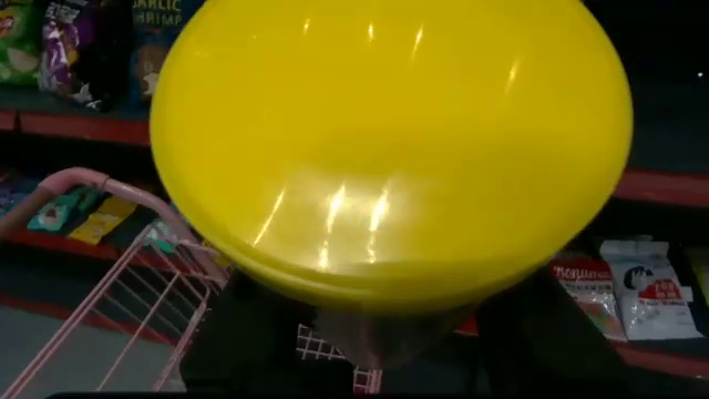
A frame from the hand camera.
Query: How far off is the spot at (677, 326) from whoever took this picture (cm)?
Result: 72.7 cm
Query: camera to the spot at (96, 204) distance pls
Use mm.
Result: 1150 mm
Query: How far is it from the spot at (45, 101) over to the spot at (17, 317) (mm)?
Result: 1192 mm
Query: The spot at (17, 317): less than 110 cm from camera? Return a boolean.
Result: False
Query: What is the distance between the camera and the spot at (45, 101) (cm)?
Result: 81.0 cm
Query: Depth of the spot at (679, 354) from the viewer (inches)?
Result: 28.0 in
